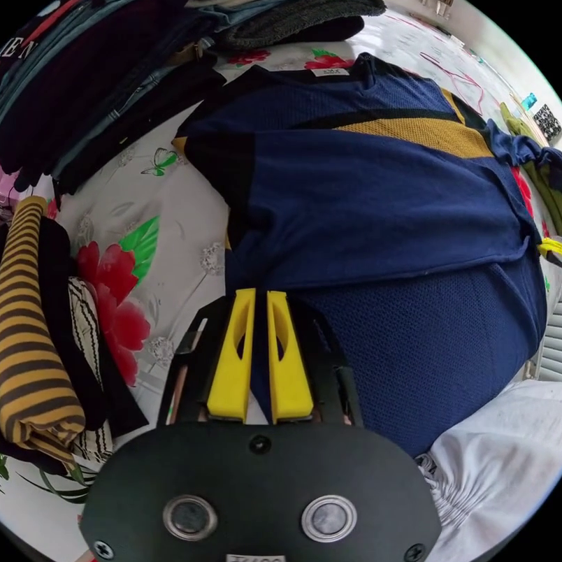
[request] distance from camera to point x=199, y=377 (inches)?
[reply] 2.5
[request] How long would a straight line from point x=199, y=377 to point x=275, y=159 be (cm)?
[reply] 19.5
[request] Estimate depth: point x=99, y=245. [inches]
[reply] 7.3
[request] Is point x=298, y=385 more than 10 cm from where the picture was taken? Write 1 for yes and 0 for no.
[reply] 0
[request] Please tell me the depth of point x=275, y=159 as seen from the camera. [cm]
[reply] 17.5
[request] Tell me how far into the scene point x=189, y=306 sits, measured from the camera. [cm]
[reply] 18.0
